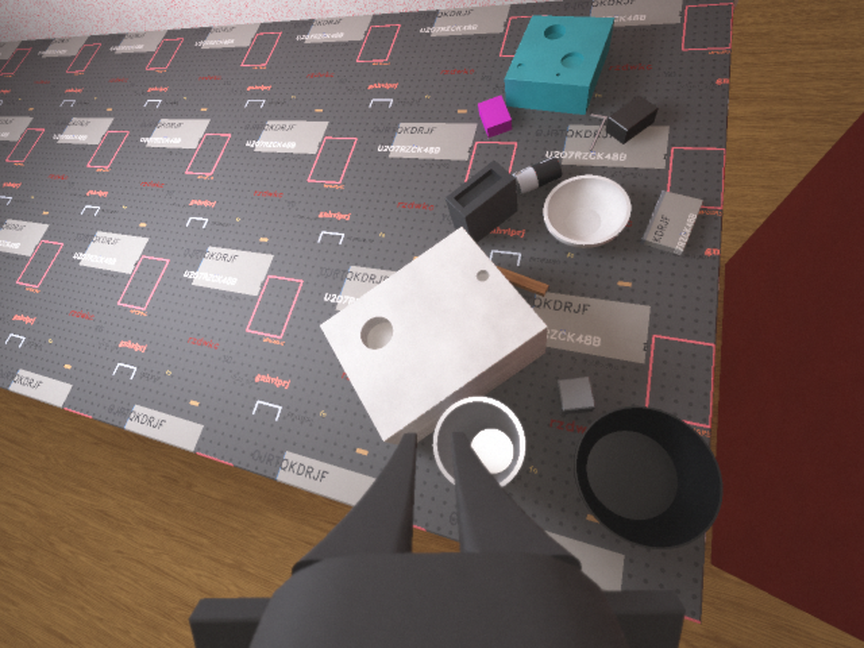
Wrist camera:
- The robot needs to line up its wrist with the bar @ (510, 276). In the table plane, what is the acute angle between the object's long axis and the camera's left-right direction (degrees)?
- ~29°
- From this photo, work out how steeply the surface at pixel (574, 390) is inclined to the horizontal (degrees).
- ~0°
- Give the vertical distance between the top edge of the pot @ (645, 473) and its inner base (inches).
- ~2 in
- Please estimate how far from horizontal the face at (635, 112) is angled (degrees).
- ~1°
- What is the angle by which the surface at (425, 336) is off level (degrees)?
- ~0°
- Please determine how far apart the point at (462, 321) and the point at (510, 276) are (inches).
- ~4 in
